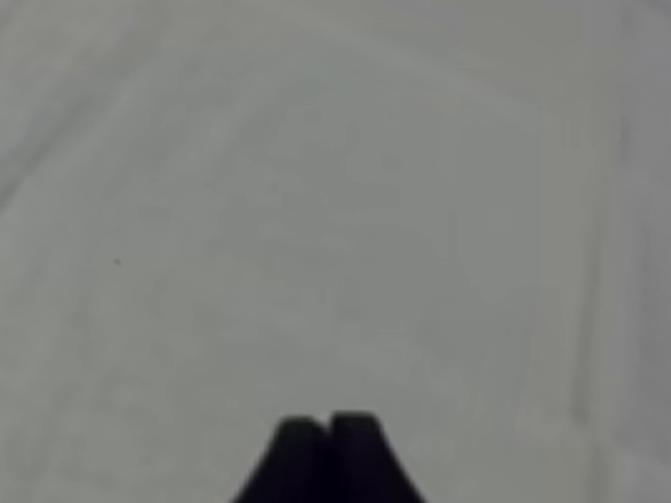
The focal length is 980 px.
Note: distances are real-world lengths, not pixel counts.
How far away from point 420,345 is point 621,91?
0.236m

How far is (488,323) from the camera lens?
36.6cm

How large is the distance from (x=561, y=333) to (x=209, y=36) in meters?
0.210

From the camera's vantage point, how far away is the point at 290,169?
397 mm

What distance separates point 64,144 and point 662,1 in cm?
40.3

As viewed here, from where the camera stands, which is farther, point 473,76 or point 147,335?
point 473,76

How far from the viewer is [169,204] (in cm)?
36.8

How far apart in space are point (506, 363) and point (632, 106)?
0.701 feet

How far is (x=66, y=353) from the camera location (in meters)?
0.312

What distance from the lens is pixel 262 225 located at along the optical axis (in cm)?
37.2

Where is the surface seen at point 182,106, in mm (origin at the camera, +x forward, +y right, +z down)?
(408, -65, -61)

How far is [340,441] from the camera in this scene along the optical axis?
101mm

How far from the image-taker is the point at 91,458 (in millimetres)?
287

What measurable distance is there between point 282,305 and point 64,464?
100mm

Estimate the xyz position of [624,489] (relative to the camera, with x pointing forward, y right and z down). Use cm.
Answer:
(32.4, 10.1, 8.3)

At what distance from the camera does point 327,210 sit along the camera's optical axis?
0.385 meters

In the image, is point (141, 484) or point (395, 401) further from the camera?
point (395, 401)

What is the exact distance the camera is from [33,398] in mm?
298

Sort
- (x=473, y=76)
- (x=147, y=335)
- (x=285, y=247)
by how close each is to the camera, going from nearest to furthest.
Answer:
(x=147, y=335) → (x=285, y=247) → (x=473, y=76)

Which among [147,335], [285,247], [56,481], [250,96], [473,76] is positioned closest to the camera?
[56,481]

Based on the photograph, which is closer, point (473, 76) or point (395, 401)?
point (395, 401)

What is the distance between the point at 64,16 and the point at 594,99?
0.888 feet

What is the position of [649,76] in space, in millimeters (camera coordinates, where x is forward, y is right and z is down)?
(532, 178, -101)
